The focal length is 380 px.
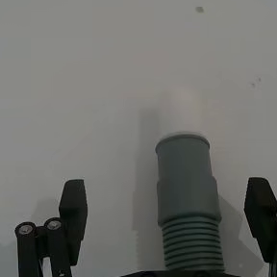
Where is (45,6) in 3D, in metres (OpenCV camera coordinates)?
(-0.065, -0.093, 0.269)

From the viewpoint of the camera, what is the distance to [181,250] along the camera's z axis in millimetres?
155

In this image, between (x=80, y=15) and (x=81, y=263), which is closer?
(x=81, y=263)

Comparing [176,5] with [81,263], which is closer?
[81,263]

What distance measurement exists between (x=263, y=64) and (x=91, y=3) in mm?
126

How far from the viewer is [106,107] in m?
0.220

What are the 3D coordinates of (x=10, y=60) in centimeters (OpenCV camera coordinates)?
(-8.2, -5.0, 24.5)

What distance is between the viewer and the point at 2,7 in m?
0.272

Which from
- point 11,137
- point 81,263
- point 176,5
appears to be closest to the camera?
point 81,263

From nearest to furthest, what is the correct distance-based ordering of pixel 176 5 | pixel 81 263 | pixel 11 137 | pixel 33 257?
pixel 33 257 → pixel 81 263 → pixel 11 137 → pixel 176 5

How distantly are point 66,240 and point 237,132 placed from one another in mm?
110

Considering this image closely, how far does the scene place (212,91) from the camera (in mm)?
219

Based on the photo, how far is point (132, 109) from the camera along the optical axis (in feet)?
0.714

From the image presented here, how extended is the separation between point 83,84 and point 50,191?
7.0 cm

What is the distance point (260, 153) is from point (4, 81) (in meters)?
0.157

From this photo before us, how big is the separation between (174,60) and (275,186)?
98 mm

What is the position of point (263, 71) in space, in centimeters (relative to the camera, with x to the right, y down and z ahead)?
(7.4, -4.0, 22.3)

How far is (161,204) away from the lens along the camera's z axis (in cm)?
15.9

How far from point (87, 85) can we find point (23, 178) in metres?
0.067

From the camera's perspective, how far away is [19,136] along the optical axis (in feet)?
0.702

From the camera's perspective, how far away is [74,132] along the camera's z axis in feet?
0.698

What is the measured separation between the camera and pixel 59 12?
0.870 feet
